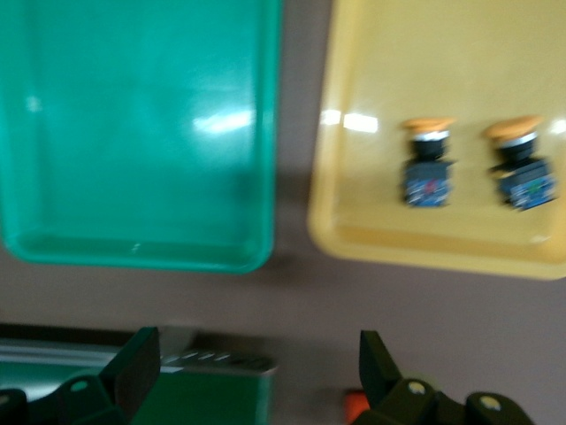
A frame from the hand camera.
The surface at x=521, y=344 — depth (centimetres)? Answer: 35.8
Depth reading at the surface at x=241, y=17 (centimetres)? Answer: 30.2
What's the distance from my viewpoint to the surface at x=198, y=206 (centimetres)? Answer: 33.4
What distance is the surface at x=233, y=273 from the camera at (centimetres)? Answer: 32.8
